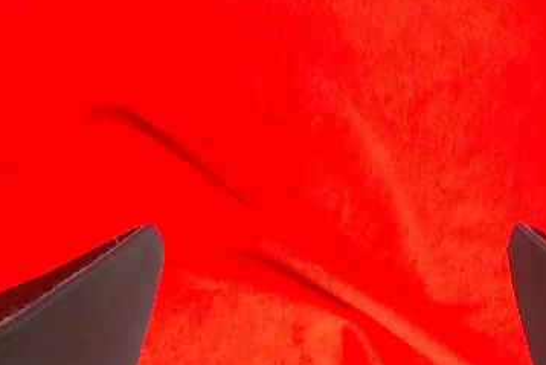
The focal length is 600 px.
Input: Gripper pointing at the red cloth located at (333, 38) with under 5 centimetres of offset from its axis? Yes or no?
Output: yes
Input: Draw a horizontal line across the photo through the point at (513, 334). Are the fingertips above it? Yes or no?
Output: yes
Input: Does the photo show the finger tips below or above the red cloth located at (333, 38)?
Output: below
